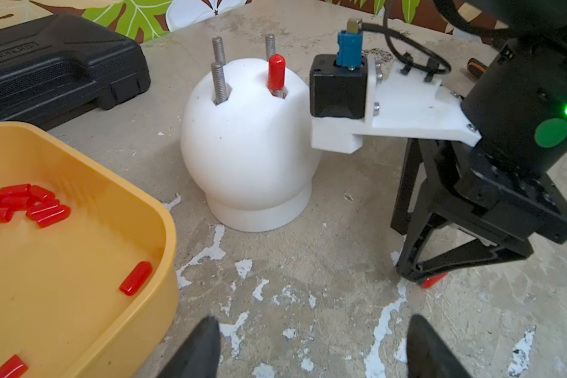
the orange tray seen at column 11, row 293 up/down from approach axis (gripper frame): 11.1 cm down.
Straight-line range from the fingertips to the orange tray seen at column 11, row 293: 26.7 cm.
